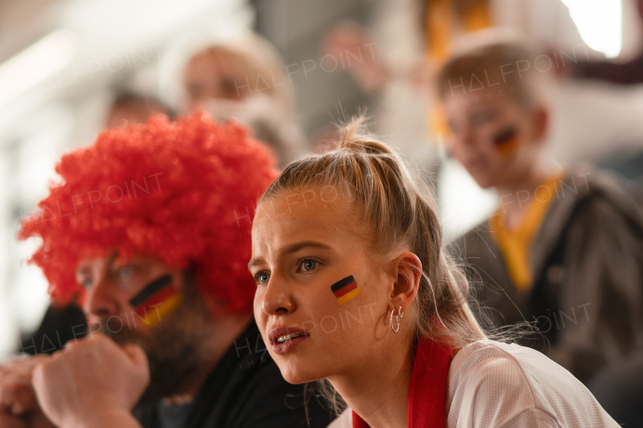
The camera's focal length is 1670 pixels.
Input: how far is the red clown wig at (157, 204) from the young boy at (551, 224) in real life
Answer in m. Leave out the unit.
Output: 0.84
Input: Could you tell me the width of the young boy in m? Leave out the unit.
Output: 0.29
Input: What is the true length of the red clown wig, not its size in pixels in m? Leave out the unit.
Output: 0.34
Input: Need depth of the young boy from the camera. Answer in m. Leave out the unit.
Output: 2.83
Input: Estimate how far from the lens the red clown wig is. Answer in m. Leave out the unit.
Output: 2.21
